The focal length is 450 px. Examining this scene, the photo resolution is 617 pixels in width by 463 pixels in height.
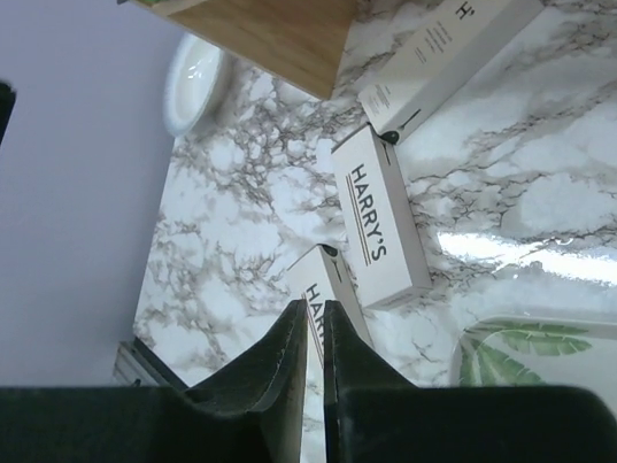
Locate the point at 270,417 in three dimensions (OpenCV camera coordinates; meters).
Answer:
(-0.007, 0.033, 0.078)

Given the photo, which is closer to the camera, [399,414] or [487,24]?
[399,414]

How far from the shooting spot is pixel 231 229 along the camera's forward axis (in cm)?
65.8

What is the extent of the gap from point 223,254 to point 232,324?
0.107 m

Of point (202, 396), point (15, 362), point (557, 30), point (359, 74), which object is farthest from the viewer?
point (15, 362)

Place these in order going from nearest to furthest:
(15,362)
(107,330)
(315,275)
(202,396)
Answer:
(202,396) → (315,275) → (15,362) → (107,330)

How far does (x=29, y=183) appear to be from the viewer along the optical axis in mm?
768

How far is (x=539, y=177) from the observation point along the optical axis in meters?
0.332

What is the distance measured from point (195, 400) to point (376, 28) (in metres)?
0.508

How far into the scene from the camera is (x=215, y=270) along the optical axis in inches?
26.48

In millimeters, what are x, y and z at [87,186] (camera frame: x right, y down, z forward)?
(-391, -79, 823)

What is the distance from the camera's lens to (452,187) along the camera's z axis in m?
0.389

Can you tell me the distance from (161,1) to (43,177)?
525 mm

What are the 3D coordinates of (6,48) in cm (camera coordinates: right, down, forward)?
(-46.2, -27.9, 72.5)

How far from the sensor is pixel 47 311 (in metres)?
0.815

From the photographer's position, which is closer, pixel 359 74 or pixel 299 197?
pixel 359 74

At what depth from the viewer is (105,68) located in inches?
31.92

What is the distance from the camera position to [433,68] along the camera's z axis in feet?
1.269

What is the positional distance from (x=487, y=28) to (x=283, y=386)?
358 millimetres

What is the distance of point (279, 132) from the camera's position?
0.608m

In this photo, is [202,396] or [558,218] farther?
[558,218]

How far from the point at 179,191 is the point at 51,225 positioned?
0.224 metres

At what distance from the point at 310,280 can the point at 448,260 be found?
14.3cm
